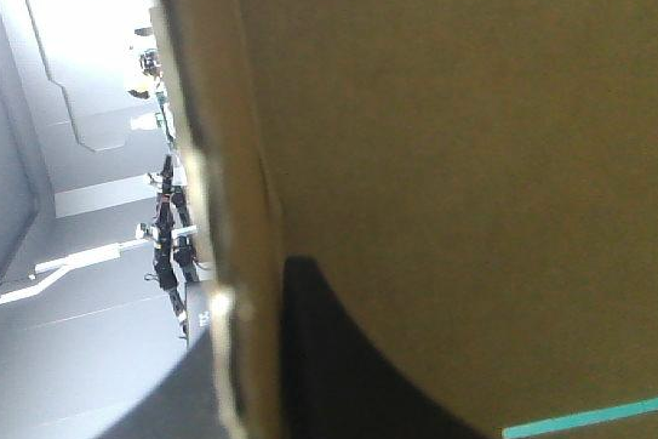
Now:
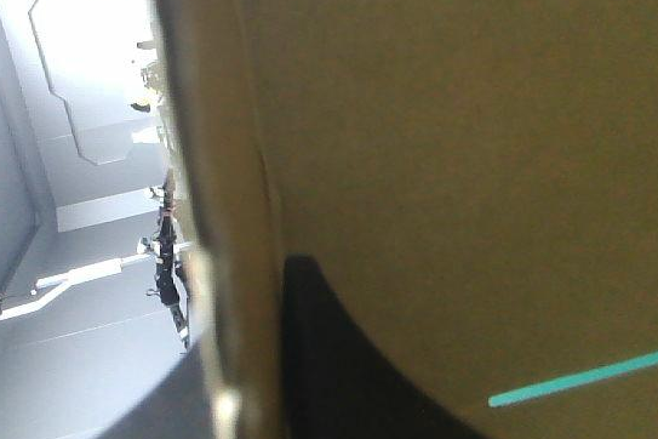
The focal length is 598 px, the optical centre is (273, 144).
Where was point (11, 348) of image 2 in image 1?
[10, 332]
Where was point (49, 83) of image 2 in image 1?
[46, 70]
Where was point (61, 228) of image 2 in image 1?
[59, 214]
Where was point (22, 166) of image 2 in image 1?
[20, 152]
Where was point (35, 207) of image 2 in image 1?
[34, 194]
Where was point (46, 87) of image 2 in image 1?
[44, 74]
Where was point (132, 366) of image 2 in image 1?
[130, 351]
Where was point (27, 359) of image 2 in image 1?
[26, 343]
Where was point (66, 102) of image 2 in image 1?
[64, 89]
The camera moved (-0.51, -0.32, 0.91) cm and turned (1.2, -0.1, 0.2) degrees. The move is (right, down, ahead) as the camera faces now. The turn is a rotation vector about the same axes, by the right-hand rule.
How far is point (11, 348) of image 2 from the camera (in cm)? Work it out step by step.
Same point in image 1: (10, 332)
Lens distortion: small
Without the rotation = (10, 332) rotated by (-1.2, 0.1, -0.2) degrees = (10, 347)
Disparity in x = 10 − 11 = -1 px, too small to triangulate
Depth by eye ≈ 360.4 cm
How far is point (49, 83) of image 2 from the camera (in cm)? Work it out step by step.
Same point in image 1: (46, 70)
Lens distortion: small
Without the rotation = (46, 70) rotated by (-1.2, 0.1, -0.2) degrees = (47, 84)
Disparity in x = 47 − 49 = -2 px, too small to triangulate
Depth by eye ≈ 408.8 cm
